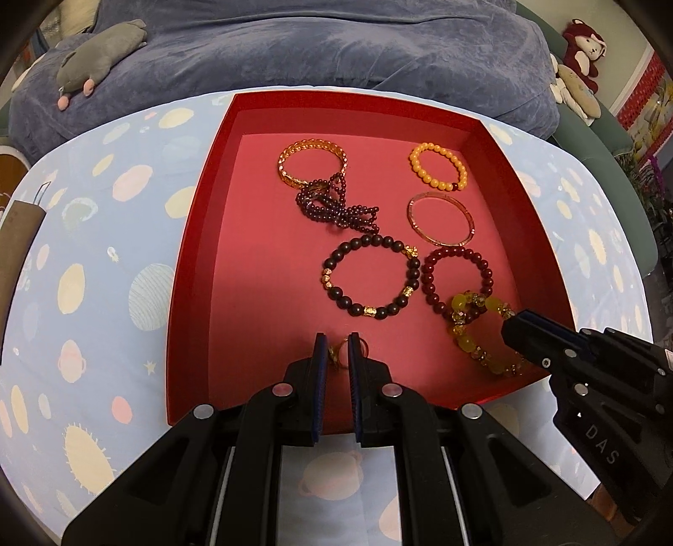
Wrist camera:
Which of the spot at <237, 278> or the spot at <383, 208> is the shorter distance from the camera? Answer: spot at <237, 278>
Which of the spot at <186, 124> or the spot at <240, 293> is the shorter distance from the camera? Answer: spot at <240, 293>
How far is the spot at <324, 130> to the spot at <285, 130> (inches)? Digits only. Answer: 1.5
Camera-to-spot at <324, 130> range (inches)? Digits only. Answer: 8.6
